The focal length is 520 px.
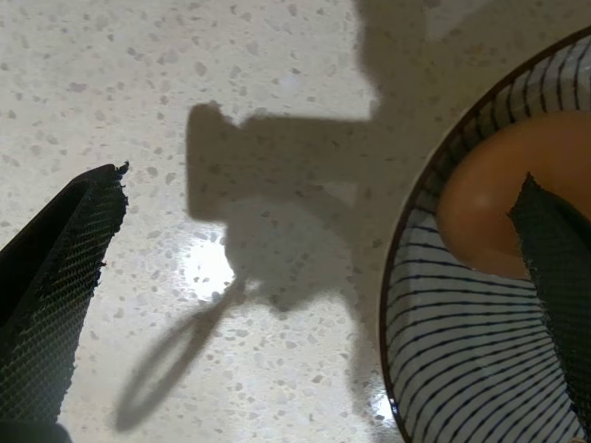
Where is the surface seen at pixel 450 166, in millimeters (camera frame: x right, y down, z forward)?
(47, -17, 162)

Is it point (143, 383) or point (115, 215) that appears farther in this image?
point (143, 383)

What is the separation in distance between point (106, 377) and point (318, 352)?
81 mm

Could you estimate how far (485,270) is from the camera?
0.523ft

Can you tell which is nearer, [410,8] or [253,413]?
[410,8]

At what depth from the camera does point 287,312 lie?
0.189 m

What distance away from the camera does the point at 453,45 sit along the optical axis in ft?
0.568

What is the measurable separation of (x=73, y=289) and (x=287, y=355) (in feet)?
0.365

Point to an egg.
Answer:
[546,184]

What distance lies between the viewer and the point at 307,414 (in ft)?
0.639

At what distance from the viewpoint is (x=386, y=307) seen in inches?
6.31

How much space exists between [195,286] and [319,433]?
73mm

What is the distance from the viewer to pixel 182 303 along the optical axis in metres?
0.189

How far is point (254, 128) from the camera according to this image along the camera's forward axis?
0.178 metres

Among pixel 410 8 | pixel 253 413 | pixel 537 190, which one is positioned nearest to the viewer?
pixel 537 190

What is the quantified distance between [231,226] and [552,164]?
0.337 feet

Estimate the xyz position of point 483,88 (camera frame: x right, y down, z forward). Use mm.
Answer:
(63, -45, 175)

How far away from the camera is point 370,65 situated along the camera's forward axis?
17.4 cm
